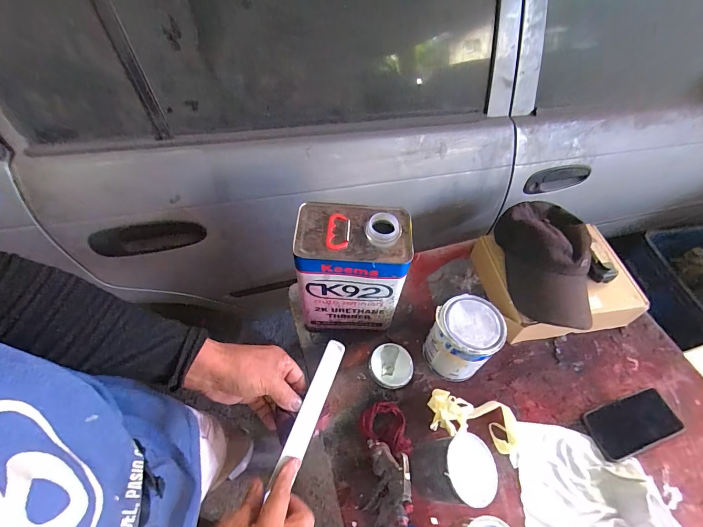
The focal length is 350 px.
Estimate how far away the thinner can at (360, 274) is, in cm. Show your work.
Edge pixels: (353, 204), (353, 329)
Actual span parallel to the image plane ~ 21.3 cm
Span in pixels = 329 - 204 = 125 px
Depth = focal length * actual span / span in pixels = 350 * 21.3 / 125 = 59.6 cm
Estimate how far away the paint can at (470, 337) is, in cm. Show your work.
Edge pixels: (430, 366), (494, 306)
Actual span parallel to the image plane ~ 15.2 cm
Span in pixels = sqrt((494 - 430)**2 + (366 - 306)**2) = 88 px
Depth = focal length * actual span / span in pixels = 350 * 15.2 / 88 = 60.5 cm
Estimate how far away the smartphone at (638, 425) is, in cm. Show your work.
Edge pixels: (594, 442), (668, 404)
Actual span parallel to the image plane ~ 14.0 cm
Span in pixels = sqrt((668 - 594)**2 + (442 - 404)**2) = 83 px
Depth = focal length * actual span / span in pixels = 350 * 14.0 / 83 = 59.0 cm
